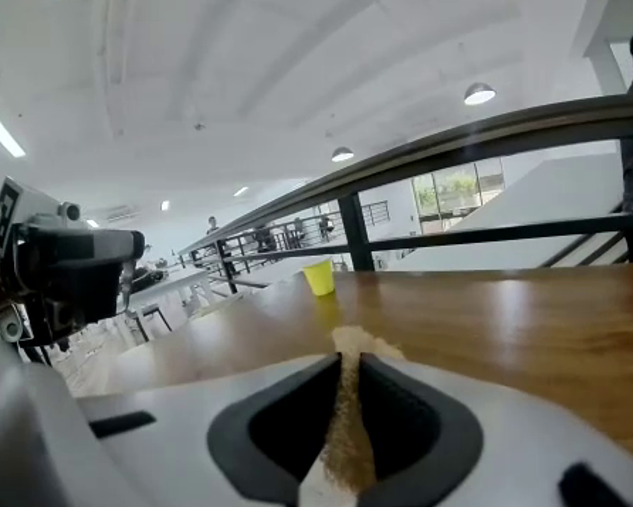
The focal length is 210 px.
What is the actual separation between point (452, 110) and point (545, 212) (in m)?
4.565

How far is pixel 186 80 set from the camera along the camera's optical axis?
249.2cm

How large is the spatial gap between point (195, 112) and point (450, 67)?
4.779 m

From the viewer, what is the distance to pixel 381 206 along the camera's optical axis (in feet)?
20.008

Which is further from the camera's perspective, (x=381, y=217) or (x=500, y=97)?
(x=381, y=217)

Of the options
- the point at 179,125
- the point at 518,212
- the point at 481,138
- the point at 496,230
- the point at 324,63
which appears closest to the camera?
the point at 481,138

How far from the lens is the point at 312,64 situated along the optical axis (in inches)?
111.16

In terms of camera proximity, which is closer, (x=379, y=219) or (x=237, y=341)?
(x=237, y=341)

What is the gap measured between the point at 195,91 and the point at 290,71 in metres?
1.592

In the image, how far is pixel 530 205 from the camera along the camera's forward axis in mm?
1102

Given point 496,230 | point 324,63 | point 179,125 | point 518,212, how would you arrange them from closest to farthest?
point 496,230, point 518,212, point 324,63, point 179,125

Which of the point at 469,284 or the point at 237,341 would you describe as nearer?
the point at 469,284

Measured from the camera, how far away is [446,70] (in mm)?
2749

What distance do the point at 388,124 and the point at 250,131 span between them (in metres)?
3.351

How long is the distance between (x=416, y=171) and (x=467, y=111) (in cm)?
582.3

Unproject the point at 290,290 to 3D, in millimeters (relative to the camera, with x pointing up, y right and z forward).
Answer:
(-100, -72, 579)

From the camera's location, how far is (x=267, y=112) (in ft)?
12.526

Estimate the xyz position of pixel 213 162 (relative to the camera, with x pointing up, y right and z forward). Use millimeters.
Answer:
(1803, -2125, 3991)

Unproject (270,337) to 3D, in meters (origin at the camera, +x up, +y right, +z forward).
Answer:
(-0.138, -0.079, 0.344)

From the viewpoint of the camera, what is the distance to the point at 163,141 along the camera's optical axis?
3277 mm

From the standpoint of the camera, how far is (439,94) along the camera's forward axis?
3.427 metres

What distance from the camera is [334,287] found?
1.633 feet

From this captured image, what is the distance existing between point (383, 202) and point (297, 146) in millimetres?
3003
